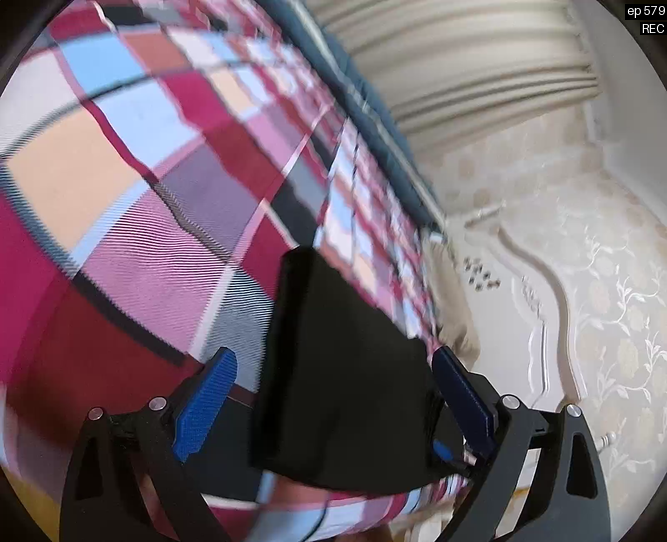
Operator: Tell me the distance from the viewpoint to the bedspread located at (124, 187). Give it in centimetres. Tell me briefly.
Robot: 8.1 cm from the camera.
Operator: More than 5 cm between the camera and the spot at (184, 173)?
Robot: yes
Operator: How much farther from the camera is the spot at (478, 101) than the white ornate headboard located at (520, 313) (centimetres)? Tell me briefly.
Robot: 23.1 cm behind.
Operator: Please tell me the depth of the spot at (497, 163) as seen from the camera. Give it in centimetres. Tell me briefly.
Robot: I'd say 142.9 cm.
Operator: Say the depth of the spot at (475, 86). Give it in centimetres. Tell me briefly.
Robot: Roughly 110.0 cm.
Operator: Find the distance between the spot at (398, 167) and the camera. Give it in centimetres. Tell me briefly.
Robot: About 84.5 cm.
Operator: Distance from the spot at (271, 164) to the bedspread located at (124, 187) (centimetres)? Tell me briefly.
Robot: Somewhere around 13.8 cm.
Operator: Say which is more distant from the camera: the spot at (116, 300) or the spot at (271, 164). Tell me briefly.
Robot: Farther: the spot at (271, 164)
